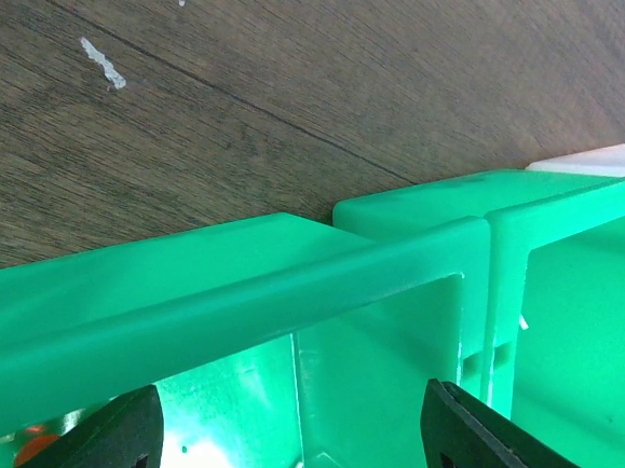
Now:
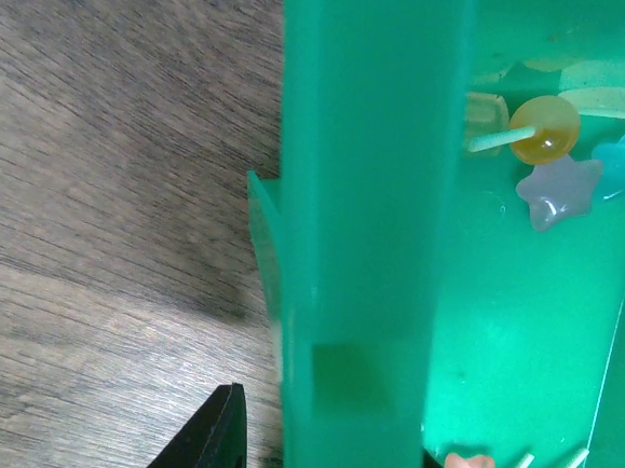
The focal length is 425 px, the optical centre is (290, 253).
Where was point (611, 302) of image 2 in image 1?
[282, 363]
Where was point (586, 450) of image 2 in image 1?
[301, 462]
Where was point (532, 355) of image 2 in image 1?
[233, 418]
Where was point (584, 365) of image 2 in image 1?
[277, 411]
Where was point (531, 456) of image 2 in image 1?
out of view
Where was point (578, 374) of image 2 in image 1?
[274, 419]
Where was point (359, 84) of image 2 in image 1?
out of view
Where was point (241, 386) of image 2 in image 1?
on the gripper
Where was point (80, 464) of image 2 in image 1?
out of view
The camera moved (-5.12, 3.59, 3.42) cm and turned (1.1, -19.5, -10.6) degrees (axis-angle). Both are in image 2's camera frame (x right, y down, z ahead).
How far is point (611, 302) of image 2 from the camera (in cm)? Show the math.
In image 1: (282, 363)
Lens distortion: small
Without the rotation = (282, 363) rotated by (-1.1, 19.5, 10.6) degrees = (408, 387)
Shift in x = 408 - 611 = -203 px
Pixels from centre = 408 - 290 = 118 px
Depth = (focal length · move right - pixels from centre · move ahead) / shift = (425 · (-5.12) - 118 · 3.42) / (-203) = (-2176 - 403.56) / (-203) = -2579.56 / (-203) = 12.7 cm
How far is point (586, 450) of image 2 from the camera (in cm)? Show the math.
In image 1: (301, 462)
Lens distortion: small
Without the rotation = (301, 462) rotated by (-1.1, 19.5, 10.6) degrees = (409, 496)
Shift in x = 409 - 586 = -177 px
Pixels from centre = 409 - 290 = 119 px
Depth = (focal length · move right - pixels from centre · move ahead) / shift = (425 · (-5.12) - 119 · 3.42) / (-177) = (-2176 - 406.98) / (-177) = -2582.98 / (-177) = 14.6 cm
